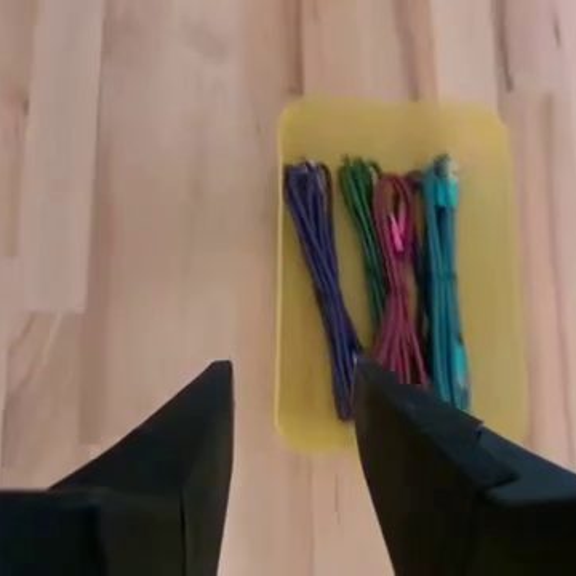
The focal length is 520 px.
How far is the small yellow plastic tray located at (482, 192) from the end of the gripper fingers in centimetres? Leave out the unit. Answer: 28.8
